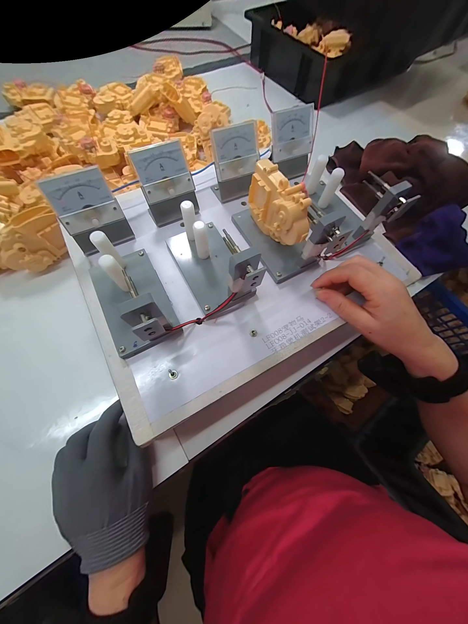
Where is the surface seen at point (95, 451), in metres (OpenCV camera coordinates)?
(-0.138, 0.139, 0.211)

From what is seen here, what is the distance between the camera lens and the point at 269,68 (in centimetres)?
57.7

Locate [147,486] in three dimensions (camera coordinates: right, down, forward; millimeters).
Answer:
(-93, 187, 227)

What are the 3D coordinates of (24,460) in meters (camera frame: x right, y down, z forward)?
(-0.481, 0.341, 0.486)

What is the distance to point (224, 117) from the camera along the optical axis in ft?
1.325

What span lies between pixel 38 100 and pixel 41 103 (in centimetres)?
3.1

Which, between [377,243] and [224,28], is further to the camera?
[224,28]

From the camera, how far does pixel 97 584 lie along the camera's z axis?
192 mm

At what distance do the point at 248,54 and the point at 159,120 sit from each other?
1.443ft

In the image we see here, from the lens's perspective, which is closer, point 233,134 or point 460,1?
point 233,134

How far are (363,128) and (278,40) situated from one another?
12.07 inches

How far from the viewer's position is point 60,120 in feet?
1.382

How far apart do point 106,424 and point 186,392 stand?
0.096m

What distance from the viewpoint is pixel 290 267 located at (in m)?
0.271

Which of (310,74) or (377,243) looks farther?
(310,74)

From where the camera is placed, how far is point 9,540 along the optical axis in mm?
433

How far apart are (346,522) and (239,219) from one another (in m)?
0.364

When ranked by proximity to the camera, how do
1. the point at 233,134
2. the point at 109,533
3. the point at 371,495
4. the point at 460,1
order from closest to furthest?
the point at 109,533, the point at 371,495, the point at 233,134, the point at 460,1

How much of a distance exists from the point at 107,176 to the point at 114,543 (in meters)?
0.495

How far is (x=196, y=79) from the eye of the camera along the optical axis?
1.660 ft

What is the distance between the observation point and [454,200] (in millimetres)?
360

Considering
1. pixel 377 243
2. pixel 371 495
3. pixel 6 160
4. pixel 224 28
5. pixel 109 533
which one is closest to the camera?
pixel 109 533

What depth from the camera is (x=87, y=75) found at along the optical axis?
21.95 inches
